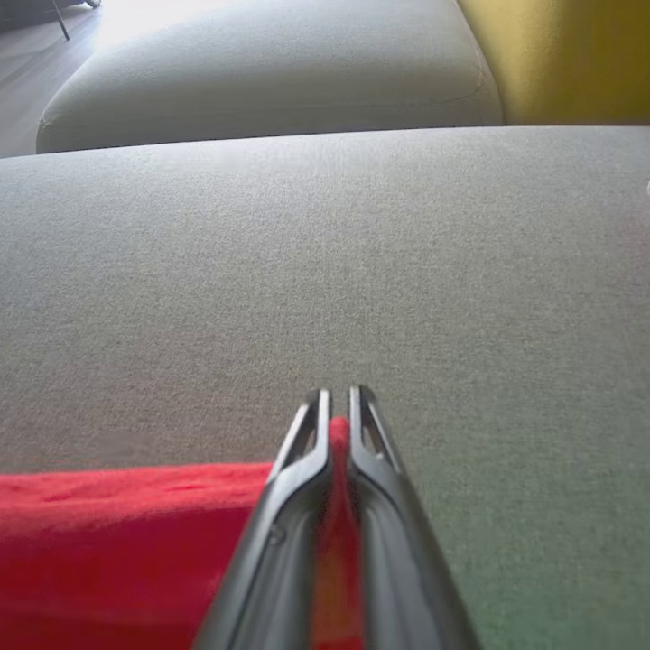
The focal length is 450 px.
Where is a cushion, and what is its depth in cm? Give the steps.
Position in the image: (268, 66)
Edge pixels: (68, 80), (482, 55)
Apparent size = sqrt((482 - 68)**2 + (80 - 55)**2) = 415 px
Physical size ~ 50.7 cm
Depth = focal length * physical size / apparent size = 450 * 50.7 / 415 = 55.0 cm
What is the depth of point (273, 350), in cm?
19.0
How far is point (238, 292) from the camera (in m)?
0.214
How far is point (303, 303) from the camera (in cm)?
20.6
